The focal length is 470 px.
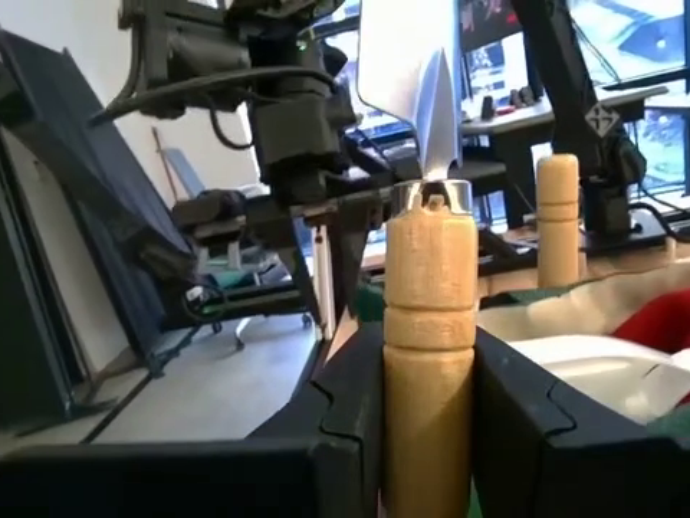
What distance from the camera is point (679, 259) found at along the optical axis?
506mm

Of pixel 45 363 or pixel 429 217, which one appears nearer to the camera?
pixel 429 217

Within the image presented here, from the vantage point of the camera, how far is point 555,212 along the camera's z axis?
0.195 metres

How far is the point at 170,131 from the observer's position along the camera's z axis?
11.022 feet

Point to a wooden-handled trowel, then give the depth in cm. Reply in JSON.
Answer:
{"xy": [427, 288], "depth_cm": 8.3}

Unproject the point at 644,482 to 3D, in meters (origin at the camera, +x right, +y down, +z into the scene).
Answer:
(0.026, 0.020, 0.039)

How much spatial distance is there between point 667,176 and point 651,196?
2.626 metres

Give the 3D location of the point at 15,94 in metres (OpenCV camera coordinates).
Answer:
(-0.371, -0.186, 0.552)

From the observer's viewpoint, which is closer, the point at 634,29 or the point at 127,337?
the point at 127,337

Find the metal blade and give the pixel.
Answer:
(437, 107)

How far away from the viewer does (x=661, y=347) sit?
171 millimetres

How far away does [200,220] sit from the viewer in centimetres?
31.6

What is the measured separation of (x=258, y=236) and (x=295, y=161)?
0.193ft

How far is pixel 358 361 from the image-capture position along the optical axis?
3.26 inches

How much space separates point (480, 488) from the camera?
0.081 meters

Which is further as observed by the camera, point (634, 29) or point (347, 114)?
point (634, 29)

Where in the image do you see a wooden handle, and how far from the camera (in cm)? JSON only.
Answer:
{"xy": [557, 216], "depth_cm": 19.5}

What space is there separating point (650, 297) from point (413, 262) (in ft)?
0.534

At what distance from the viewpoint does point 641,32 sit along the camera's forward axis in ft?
9.966

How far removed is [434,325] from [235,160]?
3522mm
